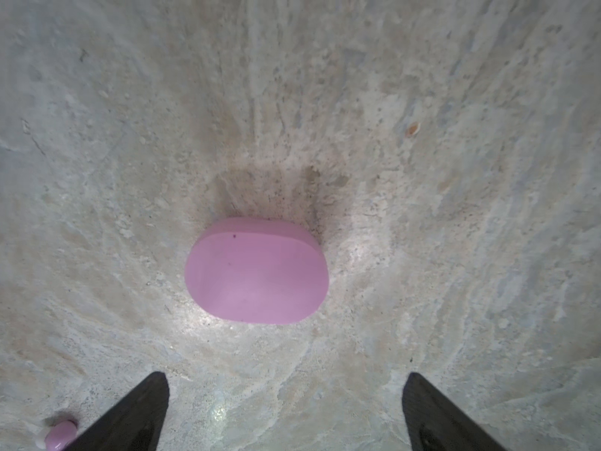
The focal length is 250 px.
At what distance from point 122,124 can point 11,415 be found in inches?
8.25

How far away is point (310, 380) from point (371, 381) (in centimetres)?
4.0

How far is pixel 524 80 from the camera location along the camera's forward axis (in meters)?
0.111

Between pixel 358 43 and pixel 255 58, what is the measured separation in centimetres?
3.9

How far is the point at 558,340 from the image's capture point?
16.4cm

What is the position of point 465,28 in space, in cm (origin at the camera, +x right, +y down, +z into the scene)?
(6.1, -6.8, 10.3)

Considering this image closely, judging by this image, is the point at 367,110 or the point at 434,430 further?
the point at 367,110

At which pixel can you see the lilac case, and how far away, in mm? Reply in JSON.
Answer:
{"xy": [256, 273], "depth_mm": 102}

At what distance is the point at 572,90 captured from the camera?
115 millimetres

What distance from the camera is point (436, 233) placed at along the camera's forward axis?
131 millimetres

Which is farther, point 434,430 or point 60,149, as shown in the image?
point 60,149

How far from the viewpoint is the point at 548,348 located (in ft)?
0.543

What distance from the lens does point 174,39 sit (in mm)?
94

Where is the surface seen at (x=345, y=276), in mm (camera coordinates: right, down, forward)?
(23, 26, 136)

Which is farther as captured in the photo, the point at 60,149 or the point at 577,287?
the point at 577,287

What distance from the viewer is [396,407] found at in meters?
0.175

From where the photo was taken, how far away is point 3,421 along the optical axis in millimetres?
153

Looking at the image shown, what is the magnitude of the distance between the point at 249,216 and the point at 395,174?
0.070m
